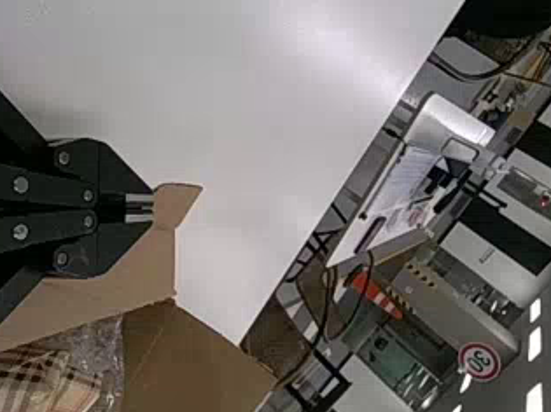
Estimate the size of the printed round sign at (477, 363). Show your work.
Actual size ~ 42.9 cm
Edges: (468, 373), (493, 348)
Size in the image = sqrt((493 - 468)**2 + (373 - 348)**2) = 35 px
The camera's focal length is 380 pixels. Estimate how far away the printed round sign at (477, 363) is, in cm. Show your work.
Depth = focal length * actual size / size in the image = 380 * 42.9 / 35 = 465.8 cm
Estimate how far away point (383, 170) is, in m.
1.03
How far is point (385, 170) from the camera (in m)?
1.03
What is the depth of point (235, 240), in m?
0.47
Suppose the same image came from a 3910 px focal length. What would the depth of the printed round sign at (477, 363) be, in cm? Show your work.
Depth = focal length * actual size / size in the image = 3910 * 42.9 / 35 = 4792.5 cm
